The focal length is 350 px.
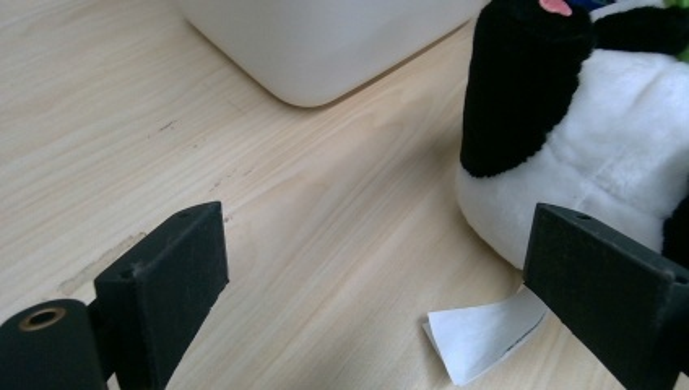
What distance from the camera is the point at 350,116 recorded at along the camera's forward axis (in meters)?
0.258

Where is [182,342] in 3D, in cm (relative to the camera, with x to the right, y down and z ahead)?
(-3.4, 3.1, 7.5)

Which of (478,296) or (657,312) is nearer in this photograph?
(657,312)

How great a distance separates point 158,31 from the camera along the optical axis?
0.282 metres

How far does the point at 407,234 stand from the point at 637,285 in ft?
0.485

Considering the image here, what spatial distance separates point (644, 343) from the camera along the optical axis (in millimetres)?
65

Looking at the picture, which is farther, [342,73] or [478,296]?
[342,73]

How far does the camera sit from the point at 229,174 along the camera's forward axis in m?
0.218

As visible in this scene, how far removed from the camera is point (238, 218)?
20.4 cm

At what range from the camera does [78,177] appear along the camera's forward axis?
205mm

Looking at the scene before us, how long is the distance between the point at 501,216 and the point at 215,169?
166 mm

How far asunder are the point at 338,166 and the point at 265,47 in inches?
3.39

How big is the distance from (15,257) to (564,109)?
0.270m

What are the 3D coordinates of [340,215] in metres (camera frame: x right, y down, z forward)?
(-0.002, 0.012, 0.213)

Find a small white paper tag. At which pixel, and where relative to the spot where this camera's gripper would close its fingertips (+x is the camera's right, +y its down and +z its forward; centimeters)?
[478, 337], offset (5.9, 6.6, 6.7)

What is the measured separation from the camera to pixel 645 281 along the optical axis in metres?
0.064

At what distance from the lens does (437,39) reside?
317mm
